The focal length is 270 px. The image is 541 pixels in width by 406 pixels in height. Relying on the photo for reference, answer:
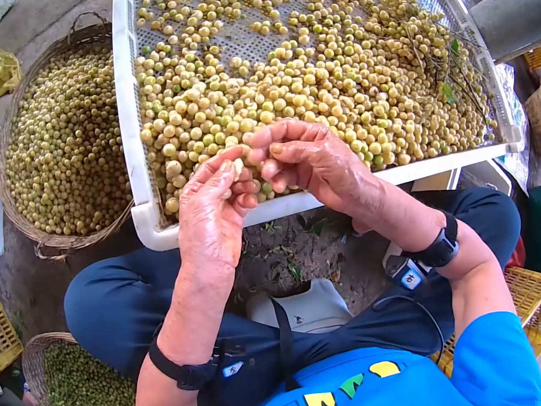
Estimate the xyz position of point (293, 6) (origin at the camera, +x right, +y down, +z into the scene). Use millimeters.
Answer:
(44, -364, 389)

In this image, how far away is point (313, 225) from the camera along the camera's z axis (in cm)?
71.4

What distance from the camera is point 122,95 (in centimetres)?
31.0

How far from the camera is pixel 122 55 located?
305 mm

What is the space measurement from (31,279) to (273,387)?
34.42 inches

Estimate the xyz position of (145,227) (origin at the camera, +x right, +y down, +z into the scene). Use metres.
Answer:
(-0.150, 0.028, 0.293)

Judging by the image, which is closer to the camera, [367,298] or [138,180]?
[138,180]

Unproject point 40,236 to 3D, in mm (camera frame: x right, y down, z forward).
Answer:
(-531, 70, 434)

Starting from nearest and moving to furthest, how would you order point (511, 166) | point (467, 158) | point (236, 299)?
point (467, 158) → point (236, 299) → point (511, 166)

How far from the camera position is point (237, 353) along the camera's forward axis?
0.271 meters

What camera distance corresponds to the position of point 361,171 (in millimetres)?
233

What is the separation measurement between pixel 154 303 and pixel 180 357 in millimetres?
76

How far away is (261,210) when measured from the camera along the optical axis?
0.341 meters

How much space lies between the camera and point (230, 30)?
0.369 meters

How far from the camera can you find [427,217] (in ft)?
0.799

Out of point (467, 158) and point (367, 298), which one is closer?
point (467, 158)

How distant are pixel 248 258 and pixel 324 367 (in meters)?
0.421

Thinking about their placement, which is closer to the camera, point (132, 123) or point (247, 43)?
point (132, 123)

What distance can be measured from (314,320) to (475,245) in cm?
35.9

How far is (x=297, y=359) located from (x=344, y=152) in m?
0.305

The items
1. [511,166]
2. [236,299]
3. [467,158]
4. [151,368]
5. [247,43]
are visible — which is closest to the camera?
[151,368]

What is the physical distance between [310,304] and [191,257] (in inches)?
16.91

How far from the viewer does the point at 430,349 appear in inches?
13.43
